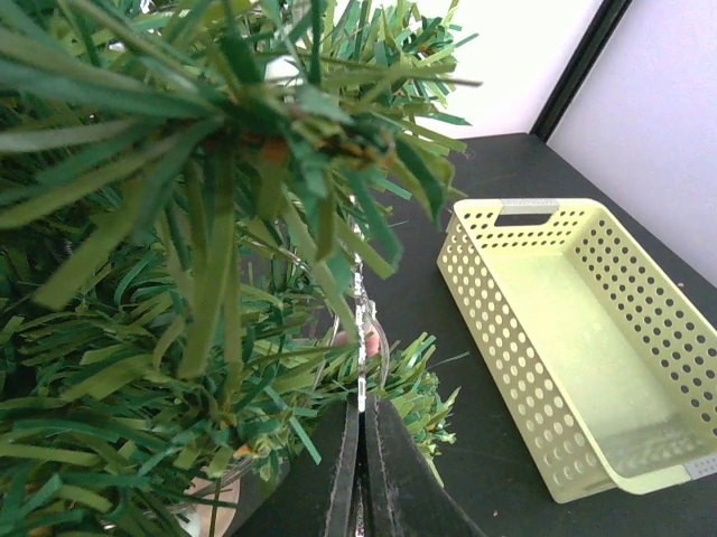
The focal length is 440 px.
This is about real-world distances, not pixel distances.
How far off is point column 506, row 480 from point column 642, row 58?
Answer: Around 679 mm.
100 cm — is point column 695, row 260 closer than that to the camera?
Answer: yes
